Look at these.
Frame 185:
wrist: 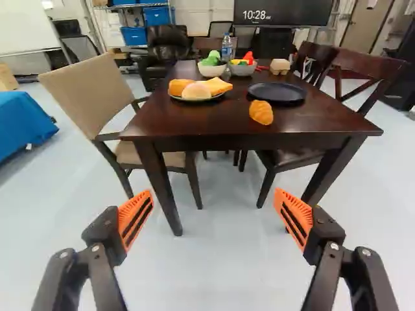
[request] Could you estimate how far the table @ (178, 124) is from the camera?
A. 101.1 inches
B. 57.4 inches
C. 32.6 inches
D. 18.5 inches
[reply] D
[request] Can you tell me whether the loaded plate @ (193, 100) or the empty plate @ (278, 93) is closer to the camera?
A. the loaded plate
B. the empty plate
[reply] A
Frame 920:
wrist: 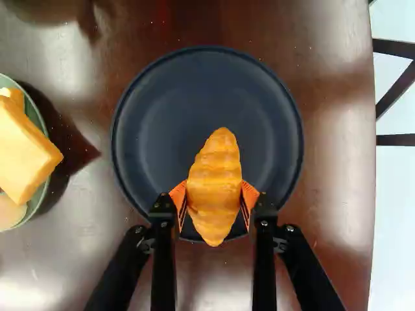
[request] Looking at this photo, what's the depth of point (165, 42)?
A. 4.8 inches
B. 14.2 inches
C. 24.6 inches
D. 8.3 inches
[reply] D
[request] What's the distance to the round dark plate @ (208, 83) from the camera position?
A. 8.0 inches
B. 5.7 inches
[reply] A
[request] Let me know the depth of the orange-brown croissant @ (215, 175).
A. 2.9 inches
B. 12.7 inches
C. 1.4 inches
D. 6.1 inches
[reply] D
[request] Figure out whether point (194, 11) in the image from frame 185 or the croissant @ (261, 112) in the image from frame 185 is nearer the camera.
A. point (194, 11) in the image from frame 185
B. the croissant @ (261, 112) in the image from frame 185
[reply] B
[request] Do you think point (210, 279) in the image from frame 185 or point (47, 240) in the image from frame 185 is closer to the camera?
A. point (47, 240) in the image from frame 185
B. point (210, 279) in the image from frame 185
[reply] B
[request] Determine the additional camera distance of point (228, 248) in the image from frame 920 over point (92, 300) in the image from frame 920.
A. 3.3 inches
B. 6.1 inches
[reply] B
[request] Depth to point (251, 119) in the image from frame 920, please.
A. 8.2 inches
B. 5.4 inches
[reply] A
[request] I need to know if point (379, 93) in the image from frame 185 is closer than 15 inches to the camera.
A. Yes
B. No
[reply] B
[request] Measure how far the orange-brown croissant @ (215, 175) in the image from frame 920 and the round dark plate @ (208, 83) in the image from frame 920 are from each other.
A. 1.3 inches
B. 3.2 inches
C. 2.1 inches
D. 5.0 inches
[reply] D
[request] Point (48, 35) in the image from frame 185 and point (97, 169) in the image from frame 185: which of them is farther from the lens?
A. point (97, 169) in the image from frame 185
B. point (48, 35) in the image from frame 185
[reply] B
